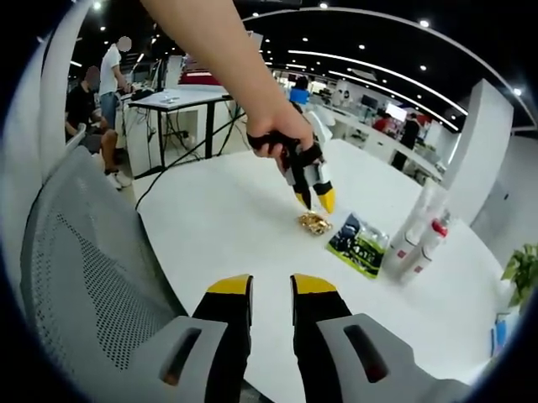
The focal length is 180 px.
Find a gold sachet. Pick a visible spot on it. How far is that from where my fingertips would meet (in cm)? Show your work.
Where the fingertips would meet: pixel (285, 270), depth ≈ 12.8 cm
Gold sachet: pixel (314, 222), depth ≈ 34.6 cm
Forward = object depth − fingertip depth = 34.6 − 12.8 = 21.8 cm
Right of the fingertips ≈ 7.7 cm
Down from the fingertips ≈ -0.6 cm
Distance = √(forward² + right² + down²) = √(21.8² + 7.7² + (-0.6)²) = 23.1 cm
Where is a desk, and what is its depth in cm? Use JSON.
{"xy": [172, 99], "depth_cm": 39.0}
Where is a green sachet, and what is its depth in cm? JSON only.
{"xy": [360, 243], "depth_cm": 32.9}
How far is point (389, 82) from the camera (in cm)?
396.8
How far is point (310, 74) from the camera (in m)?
4.767
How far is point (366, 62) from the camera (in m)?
3.345
